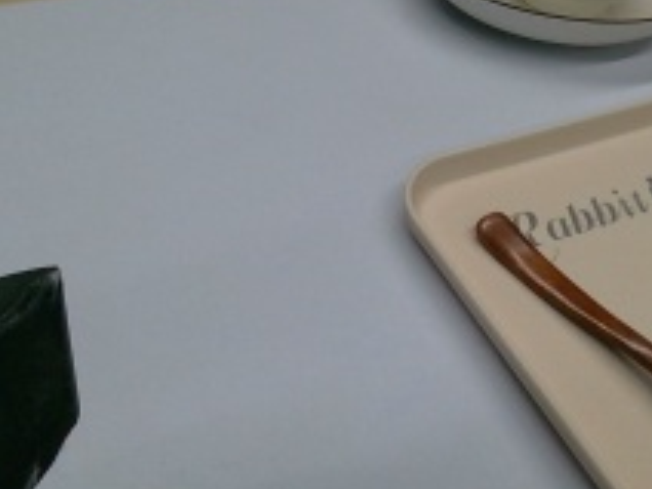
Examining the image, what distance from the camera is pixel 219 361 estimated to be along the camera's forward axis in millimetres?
236

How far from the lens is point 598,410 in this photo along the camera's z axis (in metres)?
0.226

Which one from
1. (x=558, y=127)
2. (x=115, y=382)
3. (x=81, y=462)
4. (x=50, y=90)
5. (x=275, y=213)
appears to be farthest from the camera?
(x=50, y=90)

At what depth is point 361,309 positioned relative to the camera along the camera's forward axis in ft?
0.838

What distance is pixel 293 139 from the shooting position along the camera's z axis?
32.5 centimetres

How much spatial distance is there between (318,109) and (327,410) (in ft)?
0.567

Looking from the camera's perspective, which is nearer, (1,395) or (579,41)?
(1,395)

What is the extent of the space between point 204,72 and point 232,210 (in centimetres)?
10.9

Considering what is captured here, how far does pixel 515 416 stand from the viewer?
0.226m

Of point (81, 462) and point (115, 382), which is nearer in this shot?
point (81, 462)

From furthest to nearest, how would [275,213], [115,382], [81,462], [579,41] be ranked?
[579,41] > [275,213] > [115,382] > [81,462]

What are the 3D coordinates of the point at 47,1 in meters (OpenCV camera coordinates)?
(-0.164, -0.143, 0.411)

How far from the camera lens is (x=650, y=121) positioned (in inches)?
13.41

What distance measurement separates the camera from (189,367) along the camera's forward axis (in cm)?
23.4

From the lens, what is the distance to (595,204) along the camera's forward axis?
0.982 feet

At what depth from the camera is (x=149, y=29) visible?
391mm

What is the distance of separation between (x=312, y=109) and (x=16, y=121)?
14.2 cm

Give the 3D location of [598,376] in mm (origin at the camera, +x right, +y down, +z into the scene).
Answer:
(99, 48, 235)

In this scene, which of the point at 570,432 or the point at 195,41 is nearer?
the point at 570,432

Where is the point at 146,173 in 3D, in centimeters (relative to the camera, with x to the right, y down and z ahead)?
(-8.0, -3.1, 30.4)

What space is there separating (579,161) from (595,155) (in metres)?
0.011

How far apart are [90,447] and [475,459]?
12.4 cm

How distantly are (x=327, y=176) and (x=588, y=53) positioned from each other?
19.5cm
